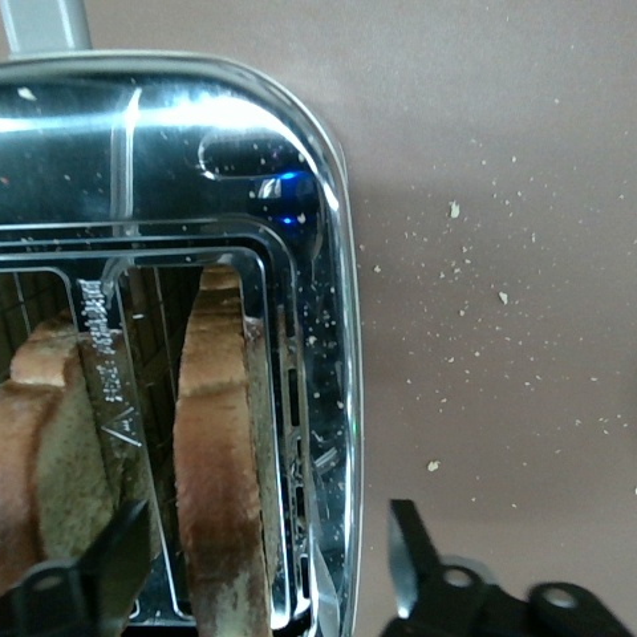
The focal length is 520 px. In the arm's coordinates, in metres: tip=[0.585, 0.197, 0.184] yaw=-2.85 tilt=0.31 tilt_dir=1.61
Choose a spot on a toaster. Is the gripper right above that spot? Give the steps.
Toaster: pixel (48, 186)
Where the gripper would land: (272, 503)
Gap right in the picture ≈ -0.056 m
Gap up in the picture ≈ 0.103 m
Picture right, in the arm's axes = (cos(yaw), sin(yaw)) = (cos(-2.85), sin(-2.85)) = (-0.958, -0.287)
Picture up, in the arm's axes = (-sin(yaw), cos(yaw)) = (0.287, -0.958)
Move = gap right × picture right + gap up × picture up = -0.056 × (-0.958, -0.287) + 0.103 × (0.287, -0.958) = (0.083, -0.083) m
Goal = tip + move = (0.585, 0.197) + (0.083, -0.083) = (0.668, 0.114) m
Distance to move = √(0.083² + (-0.083)²) = 0.117 m
Lined up (within 0.02 m)? 0.117 ≥ 0.02, so no
